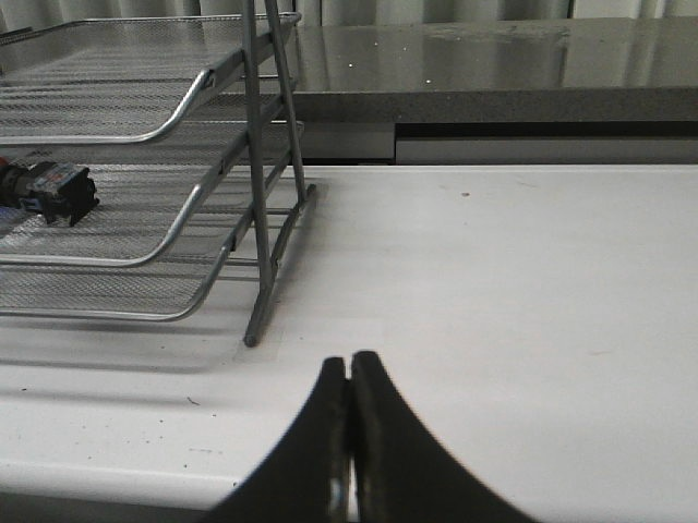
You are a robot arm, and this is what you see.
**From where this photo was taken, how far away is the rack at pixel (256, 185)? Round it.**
41 cm

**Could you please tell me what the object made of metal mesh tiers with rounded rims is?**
It is a tiered mesh tray rack, like a desk organizer.

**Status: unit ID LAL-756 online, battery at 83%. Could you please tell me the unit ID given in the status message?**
The unit ID is LAL-756.

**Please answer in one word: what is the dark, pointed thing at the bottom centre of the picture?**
Gripper

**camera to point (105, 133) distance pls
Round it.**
34 cm

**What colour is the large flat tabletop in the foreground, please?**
The tabletop is white.

